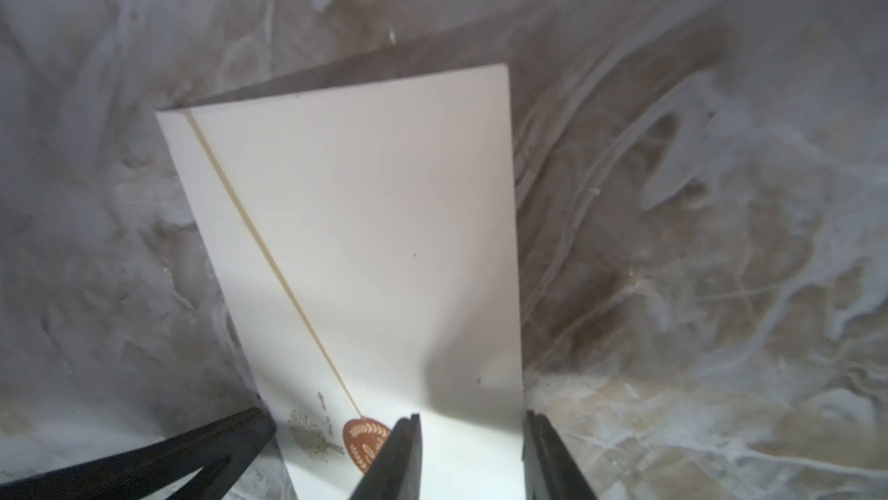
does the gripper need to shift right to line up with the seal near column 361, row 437 No.
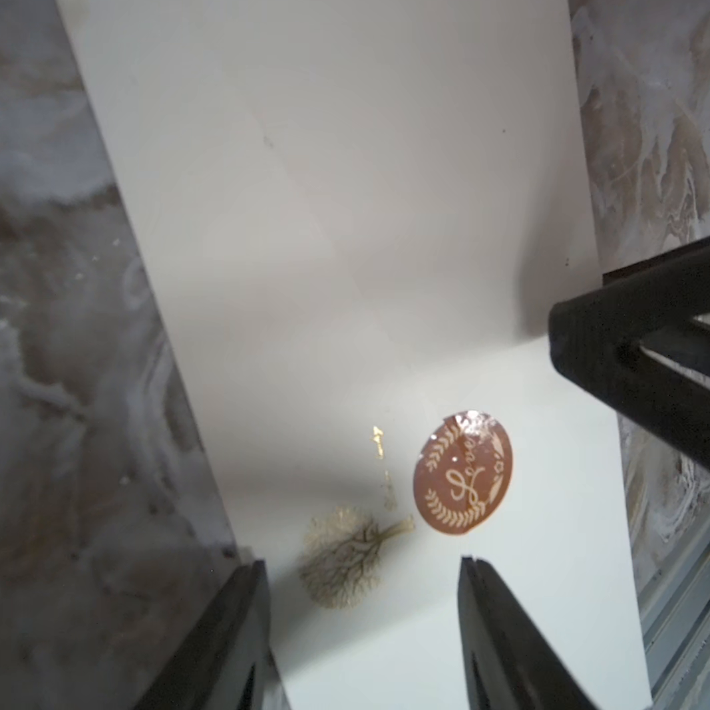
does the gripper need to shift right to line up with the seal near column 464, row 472 Yes.
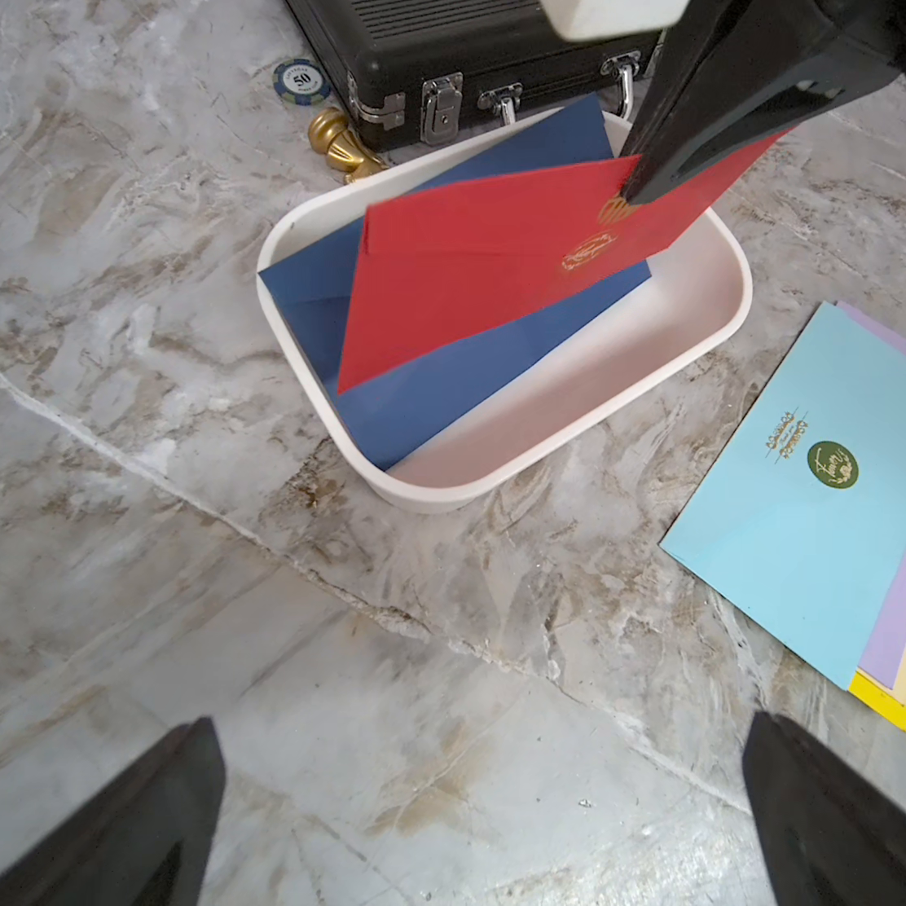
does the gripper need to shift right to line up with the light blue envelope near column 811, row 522 Yes.
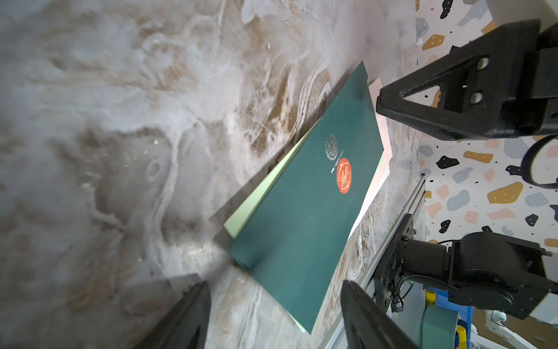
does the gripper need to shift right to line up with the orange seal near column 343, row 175 Yes.
